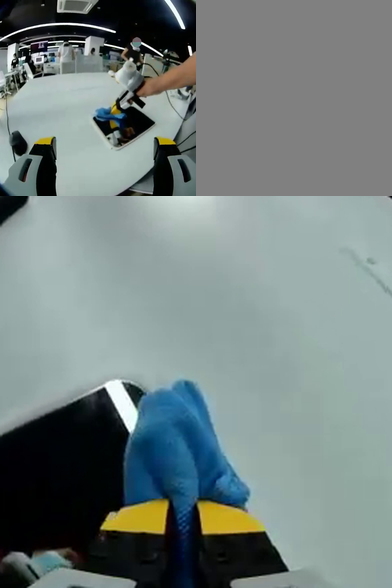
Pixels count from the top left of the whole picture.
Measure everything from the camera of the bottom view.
1. Which would the camera see as farther away: the bunched blue cleaning cloth at pixel (176,451) or point (267,219)?
point (267,219)
2. Which would the camera see as farther away: point (162,367) or point (229,508)?
point (162,367)
3. Which would the camera see as farther away: point (166,477) or point (135,338)?
point (135,338)
